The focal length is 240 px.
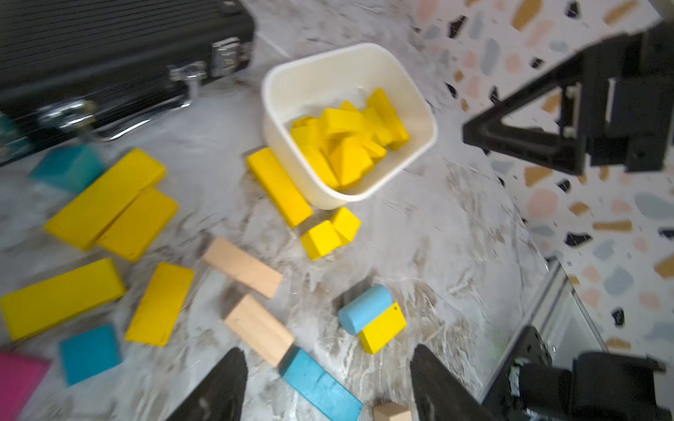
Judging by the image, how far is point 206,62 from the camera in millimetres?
256

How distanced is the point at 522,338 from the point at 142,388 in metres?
0.527

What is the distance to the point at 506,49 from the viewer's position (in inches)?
20.40

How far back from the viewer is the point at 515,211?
1.782ft

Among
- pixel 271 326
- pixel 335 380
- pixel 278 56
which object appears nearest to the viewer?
pixel 271 326

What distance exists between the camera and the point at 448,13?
56.9cm

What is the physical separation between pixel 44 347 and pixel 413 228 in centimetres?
39.8

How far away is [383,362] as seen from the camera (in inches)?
11.28

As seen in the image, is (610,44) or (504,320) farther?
(504,320)

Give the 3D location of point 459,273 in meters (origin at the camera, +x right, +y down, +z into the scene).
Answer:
(0.197, 0.097, 0.396)

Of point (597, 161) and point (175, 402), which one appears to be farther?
point (175, 402)

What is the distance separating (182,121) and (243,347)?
0.754 feet

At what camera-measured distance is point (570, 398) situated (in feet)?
1.014

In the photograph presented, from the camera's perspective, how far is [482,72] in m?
0.558

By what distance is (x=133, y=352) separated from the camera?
18.6 cm

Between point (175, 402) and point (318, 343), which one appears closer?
point (175, 402)

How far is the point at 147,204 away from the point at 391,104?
361 millimetres

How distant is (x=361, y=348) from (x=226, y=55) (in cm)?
34.0

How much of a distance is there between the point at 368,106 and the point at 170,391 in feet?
1.367

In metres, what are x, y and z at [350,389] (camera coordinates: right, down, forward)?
(0.015, 0.183, 0.258)

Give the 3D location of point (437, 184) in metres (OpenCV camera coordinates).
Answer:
(0.179, -0.042, 0.441)

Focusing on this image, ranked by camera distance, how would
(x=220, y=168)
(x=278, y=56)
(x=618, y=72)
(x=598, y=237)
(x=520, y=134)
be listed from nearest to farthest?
(x=618, y=72)
(x=520, y=134)
(x=220, y=168)
(x=278, y=56)
(x=598, y=237)

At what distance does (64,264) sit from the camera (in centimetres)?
18.4
